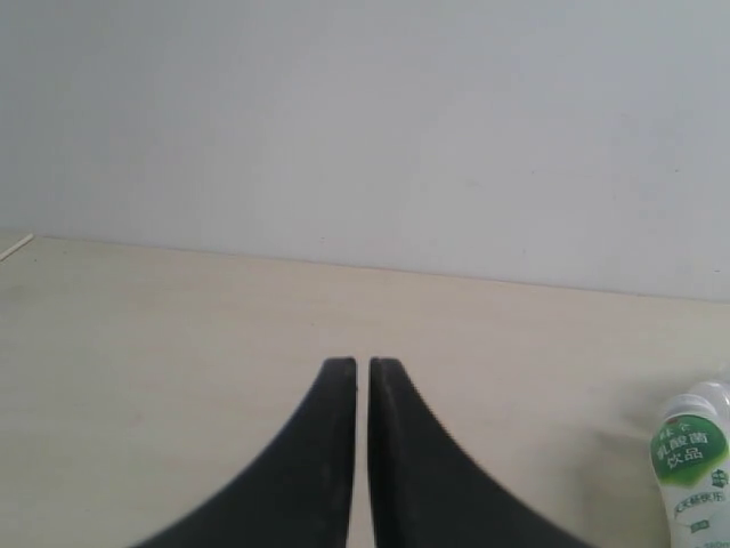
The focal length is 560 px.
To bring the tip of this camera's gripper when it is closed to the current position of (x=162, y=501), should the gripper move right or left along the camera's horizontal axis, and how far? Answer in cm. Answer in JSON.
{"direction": "left", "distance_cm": 12.8}

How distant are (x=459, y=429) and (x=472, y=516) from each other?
40.3cm

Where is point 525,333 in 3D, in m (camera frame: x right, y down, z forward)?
(0.172, 0.090, 0.596)

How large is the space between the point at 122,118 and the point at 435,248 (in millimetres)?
389

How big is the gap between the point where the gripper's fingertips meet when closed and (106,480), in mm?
323

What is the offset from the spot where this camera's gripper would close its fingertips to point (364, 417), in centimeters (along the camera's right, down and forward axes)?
(0.0, 10.2, 32.7)

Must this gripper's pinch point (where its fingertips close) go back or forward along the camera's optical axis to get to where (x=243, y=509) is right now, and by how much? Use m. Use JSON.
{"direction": "back", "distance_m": 0.055}

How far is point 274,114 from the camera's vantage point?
2.032 ft

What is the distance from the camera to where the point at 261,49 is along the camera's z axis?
1.929ft

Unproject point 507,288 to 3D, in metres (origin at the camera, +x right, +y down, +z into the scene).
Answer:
(0.178, 0.049, 0.695)

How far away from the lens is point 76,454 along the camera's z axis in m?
0.386

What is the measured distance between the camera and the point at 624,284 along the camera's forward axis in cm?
70.5

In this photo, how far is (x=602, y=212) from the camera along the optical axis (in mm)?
661

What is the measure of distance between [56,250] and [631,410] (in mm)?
635

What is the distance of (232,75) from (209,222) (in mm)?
179

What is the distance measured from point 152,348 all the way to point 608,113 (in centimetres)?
51.9

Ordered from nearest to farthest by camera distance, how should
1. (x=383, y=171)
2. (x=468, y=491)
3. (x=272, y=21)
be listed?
(x=468, y=491)
(x=272, y=21)
(x=383, y=171)

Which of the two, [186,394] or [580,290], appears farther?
[580,290]

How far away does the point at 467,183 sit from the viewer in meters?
0.649

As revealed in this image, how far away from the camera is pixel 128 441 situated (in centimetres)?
40.1

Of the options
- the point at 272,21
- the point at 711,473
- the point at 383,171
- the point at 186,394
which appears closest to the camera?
the point at 711,473

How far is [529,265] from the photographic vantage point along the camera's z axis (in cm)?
69.7

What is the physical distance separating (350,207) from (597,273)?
0.316 meters

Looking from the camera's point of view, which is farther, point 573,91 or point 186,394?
point 573,91

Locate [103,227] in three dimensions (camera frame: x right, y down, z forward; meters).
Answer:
(-0.318, -0.026, 0.693)

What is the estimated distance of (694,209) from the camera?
65.5 cm

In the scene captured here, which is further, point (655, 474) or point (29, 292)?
point (29, 292)
